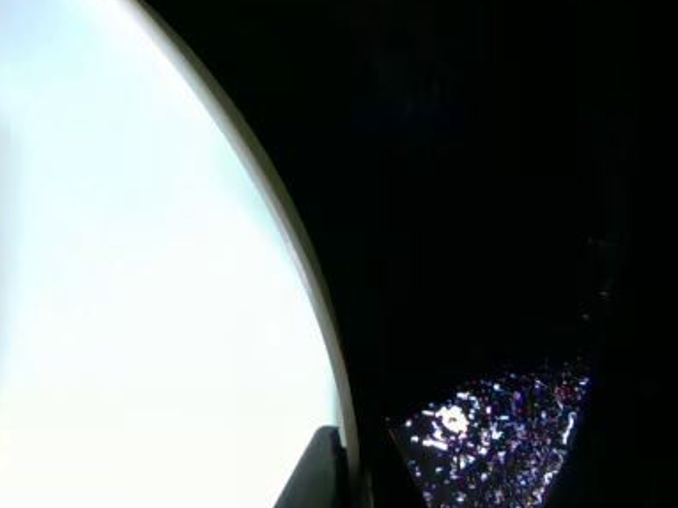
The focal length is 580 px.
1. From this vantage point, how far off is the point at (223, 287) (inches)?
Looks like 3.9 in.
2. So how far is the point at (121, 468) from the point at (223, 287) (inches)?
It comes to 2.1 in.
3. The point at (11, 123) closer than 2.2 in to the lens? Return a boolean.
False
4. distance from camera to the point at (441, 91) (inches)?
Its depth is about 3.1 in.
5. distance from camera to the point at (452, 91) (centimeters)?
I'd say 7.9 cm.
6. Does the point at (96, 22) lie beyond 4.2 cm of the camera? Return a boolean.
True
